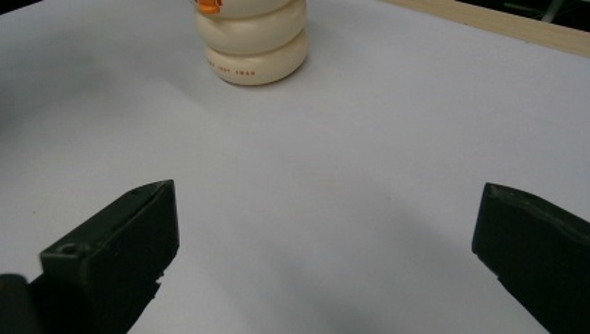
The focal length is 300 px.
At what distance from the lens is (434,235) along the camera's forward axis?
0.607 ft

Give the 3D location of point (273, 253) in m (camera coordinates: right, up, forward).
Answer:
(-0.013, -0.054, 0.188)

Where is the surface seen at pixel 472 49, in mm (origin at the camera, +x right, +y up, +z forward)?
(179, 118, 302)

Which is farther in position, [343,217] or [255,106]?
[255,106]

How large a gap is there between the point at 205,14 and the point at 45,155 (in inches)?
7.19

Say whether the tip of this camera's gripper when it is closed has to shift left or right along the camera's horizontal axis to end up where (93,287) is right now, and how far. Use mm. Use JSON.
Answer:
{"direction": "left", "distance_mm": 47}

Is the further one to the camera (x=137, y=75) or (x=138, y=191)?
(x=137, y=75)

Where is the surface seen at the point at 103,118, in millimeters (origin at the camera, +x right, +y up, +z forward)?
(-179, 45, 281)

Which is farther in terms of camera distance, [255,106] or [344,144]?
[255,106]

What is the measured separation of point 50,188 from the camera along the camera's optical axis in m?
0.235

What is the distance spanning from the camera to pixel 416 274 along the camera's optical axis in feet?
0.566

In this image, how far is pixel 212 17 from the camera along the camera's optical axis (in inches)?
9.52

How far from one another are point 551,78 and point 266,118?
10.05 inches

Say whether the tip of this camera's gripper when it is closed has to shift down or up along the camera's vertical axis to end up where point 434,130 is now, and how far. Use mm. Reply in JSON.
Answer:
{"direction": "up", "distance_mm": 36}

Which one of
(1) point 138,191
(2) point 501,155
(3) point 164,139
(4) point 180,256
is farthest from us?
(3) point 164,139

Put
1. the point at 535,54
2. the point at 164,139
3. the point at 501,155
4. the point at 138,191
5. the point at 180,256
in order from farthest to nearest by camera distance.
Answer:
1. the point at 535,54
2. the point at 164,139
3. the point at 501,155
4. the point at 180,256
5. the point at 138,191

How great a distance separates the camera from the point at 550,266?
63 millimetres

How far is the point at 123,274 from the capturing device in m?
0.064

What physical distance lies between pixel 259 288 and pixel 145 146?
158 mm

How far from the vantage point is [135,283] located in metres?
0.068

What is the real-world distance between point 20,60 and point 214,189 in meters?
0.336

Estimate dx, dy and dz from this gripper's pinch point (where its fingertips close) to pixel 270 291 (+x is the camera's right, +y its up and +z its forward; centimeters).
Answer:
(-2.3, -6.5, 6.1)

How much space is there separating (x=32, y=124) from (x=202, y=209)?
21.0cm

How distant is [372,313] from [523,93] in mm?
230

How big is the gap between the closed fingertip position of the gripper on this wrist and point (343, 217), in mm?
93

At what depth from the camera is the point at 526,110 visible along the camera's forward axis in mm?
244

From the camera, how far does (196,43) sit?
0.352m
